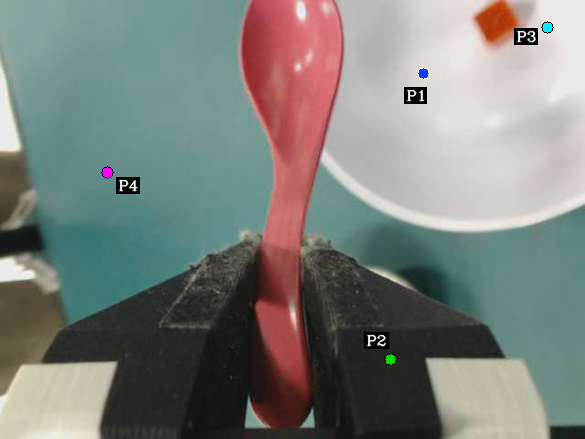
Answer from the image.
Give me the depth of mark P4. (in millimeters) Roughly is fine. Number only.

399

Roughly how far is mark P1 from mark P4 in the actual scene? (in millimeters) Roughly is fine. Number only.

225

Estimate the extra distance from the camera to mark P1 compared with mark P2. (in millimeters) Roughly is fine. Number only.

191

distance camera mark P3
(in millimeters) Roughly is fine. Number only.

244

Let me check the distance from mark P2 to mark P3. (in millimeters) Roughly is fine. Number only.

214

